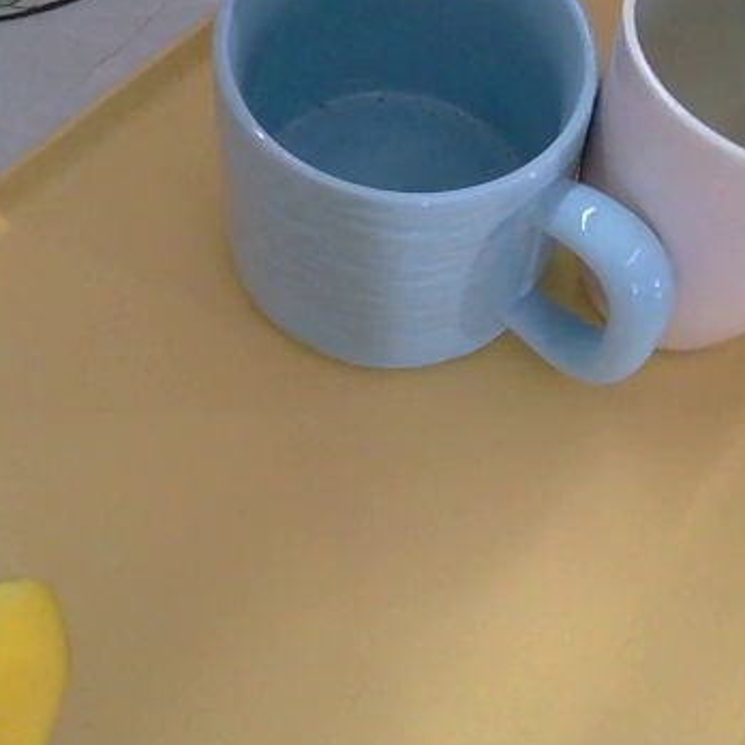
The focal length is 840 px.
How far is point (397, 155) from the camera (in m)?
0.274
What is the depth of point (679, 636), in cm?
22.7
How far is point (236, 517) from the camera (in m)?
0.226
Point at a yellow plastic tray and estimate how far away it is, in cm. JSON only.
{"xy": [341, 602], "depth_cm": 22.0}
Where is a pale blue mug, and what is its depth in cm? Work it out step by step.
Position in the image: (371, 251)
Opposite edges: (224, 164), (585, 136)
Size in the image = √((585 - 224)² + (164 - 136)²) = 362 px
Real size ≈ 8.6 cm
Distance from the camera = focal length × real size / size in the image = 840 × 8.6 / 362 = 20.0 cm
